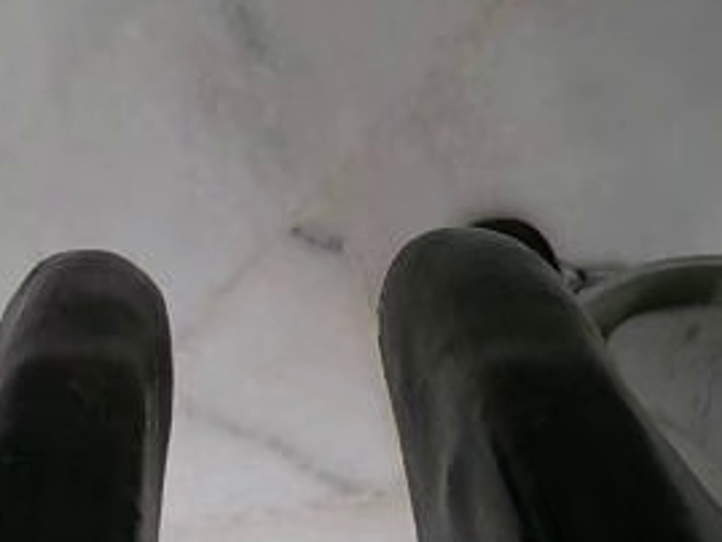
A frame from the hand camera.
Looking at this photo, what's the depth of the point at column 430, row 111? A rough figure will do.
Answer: 63 cm
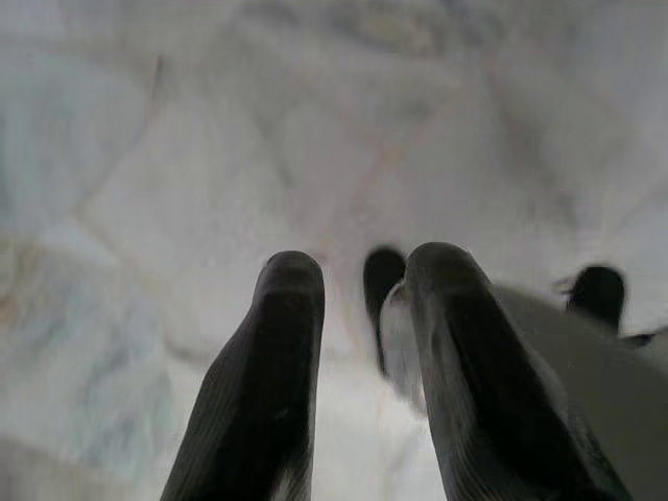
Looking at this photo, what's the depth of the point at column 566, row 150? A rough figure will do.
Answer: 60 cm
